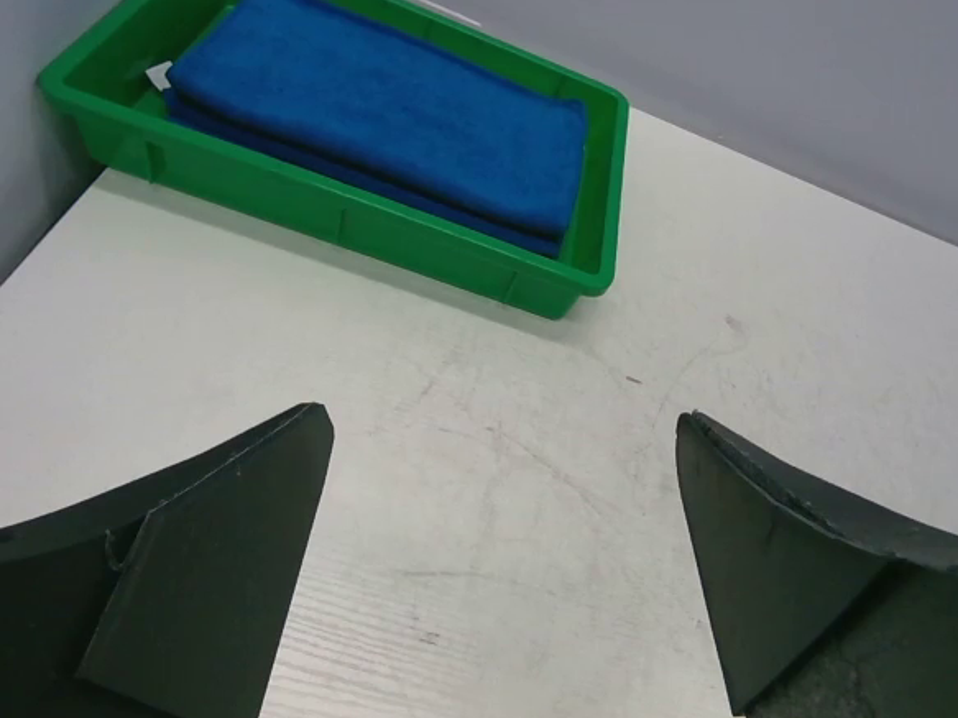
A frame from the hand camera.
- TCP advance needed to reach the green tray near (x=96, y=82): 31.4 cm
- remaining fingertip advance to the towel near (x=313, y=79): 37.3 cm
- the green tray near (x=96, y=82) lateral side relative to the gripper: Left
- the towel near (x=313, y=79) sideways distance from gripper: Left by 15.6 cm
